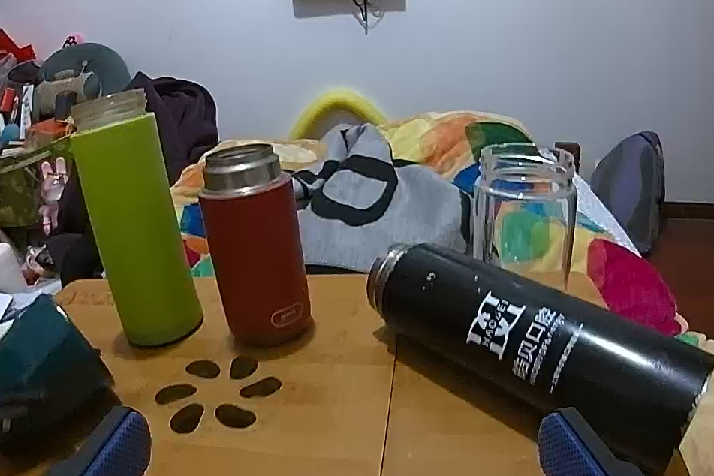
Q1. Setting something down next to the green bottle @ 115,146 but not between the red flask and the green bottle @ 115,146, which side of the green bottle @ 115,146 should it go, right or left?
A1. left

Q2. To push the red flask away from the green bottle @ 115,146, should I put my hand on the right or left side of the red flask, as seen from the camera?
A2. left

